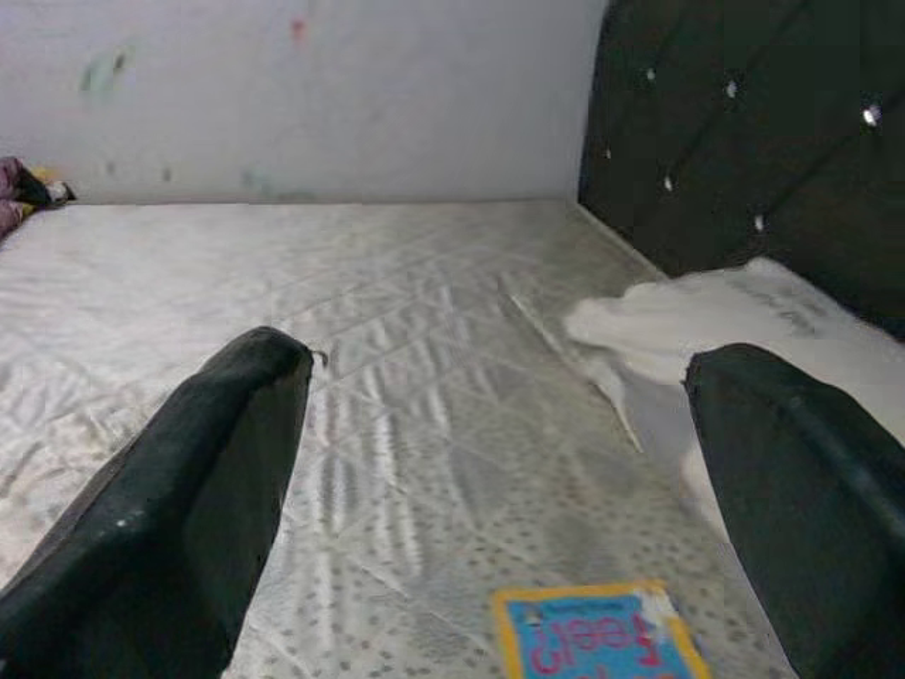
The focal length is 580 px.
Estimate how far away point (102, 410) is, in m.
0.685
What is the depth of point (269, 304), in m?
0.932
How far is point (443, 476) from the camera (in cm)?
61.8
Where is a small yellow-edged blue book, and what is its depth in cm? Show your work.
Position in the image: (601, 631)
Edges: (495, 629), (687, 629)
Apparent size = 687 - 495 = 192 px
Real size ≈ 16.3 cm
Distance = focal length × real size / apparent size = 580 × 16.3 / 192 = 49.2 cm
